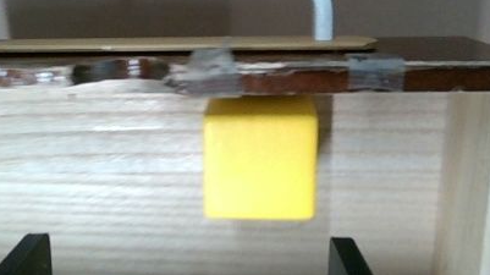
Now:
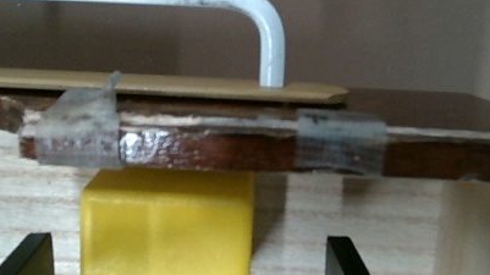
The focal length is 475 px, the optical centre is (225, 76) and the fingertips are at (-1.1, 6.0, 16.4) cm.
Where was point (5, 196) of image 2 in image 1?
[128, 130]
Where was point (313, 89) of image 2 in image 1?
[353, 40]
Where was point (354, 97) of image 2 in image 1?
[381, 43]
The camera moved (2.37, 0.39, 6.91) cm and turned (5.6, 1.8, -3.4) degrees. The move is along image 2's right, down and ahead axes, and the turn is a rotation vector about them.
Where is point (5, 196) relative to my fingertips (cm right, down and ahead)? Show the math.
Match in image 1: (128, 130)
Lens distortion: small
Corrected for the turn = (128, 130) rotated by (-5.6, -1.8, 3.4) degrees = (106, 172)
Disparity in x = 106 - 5 = 101 px
Pixels from centre = 106 - 225 = -119 px
Depth = (focal length * move right - pixels from centre * move ahead) / disparity = (475 * 2.37 - (-119) * 6.91) / 101 = (1125.75 - (-822.29)) / 101 = 1948.04 / 101 = 19.3 cm
Right of the camera = (x - centre x) * depth / focal length = (5 - 225) * 19.3 / 475 = -8.9 cm
Down from the camera = (y - centre y) * depth / focal length = (196 - 76) * 19.3 / 475 = 4.9 cm
Offset = (right, down, depth) - fingertips = (-8.9, 4.9, 19.3) - (-1.1, 6.0, 16.4) = (-7.8, -1.1, 2.9) cm
Would closing now pinch that exact spot? no
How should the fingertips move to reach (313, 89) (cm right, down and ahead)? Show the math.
Match in image 1: (353, 40)
Lens distortion: small, but the shift is too small to rely on once the turn is undone
Estimated depth: about 14.6 cm
Right of the camera = (x - centre x) * depth / focal length = (313 - 225) * 14.6 / 475 = 2.7 cm
Down from the camera = (y - centre y) * depth / focal length = (89 - 76) * 14.6 / 475 = 0.4 cm
Offset = (right, down, depth) - fingertips = (2.7, 0.4, 14.6) - (-1.1, 6.0, 16.4) = (3.8, -5.6, -1.8) cm
Would closing now pinch that exact spot? no
